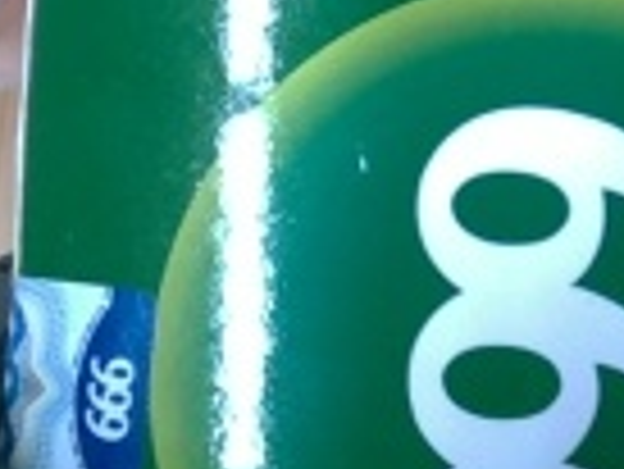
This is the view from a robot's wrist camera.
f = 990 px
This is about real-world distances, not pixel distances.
1. What's the straight distance from the point at x=503, y=284 over to the point at x=216, y=257? Roughly is fine.
~2 centimeters
2. What's the straight distance from the small blue sticker seen at x=79, y=402 over to the box seen at x=548, y=275? Roughly is fine.
~3 centimeters
3. What's the straight distance from the point at x=216, y=284 over to the point at x=352, y=34? Roughly is fine.
~2 centimeters
4. What's the straight distance from the point at x=189, y=138 over to the point at x=598, y=252? Roughly is fine.
~3 centimeters
5. How far into the scene is the small blue sticker seen at x=79, y=402, counting from the camera? Roughly is fine.
~7 centimeters
